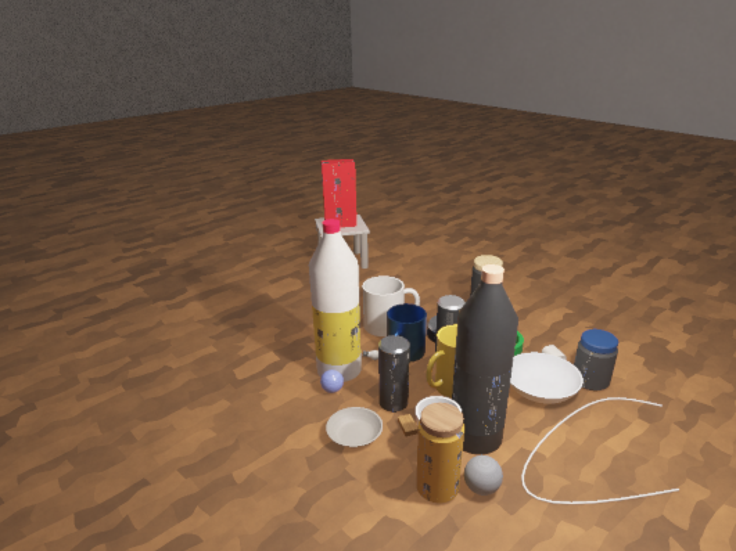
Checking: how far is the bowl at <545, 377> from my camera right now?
101.8 cm
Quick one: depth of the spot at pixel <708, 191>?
200.8 cm
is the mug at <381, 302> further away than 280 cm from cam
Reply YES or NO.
NO
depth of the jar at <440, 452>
71.5 cm
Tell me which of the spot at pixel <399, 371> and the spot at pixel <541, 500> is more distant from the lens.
the spot at pixel <399, 371>
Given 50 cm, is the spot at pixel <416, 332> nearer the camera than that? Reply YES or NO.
NO
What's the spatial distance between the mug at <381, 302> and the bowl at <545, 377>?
35.8 cm
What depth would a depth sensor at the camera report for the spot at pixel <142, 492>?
79.8 cm
